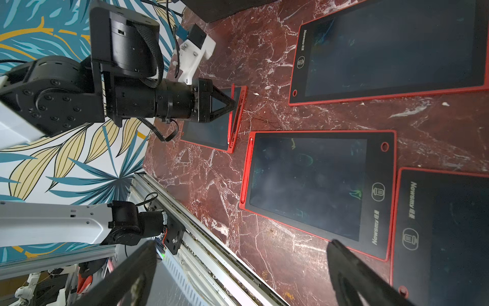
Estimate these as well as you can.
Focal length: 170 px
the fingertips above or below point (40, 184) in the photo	below
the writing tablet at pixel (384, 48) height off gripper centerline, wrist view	4 inches up
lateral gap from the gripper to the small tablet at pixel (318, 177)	4 inches to the right
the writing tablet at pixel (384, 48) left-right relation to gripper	right
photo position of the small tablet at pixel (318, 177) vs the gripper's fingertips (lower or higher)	higher
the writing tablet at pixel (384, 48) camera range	9 inches
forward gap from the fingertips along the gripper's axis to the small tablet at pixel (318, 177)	6 inches
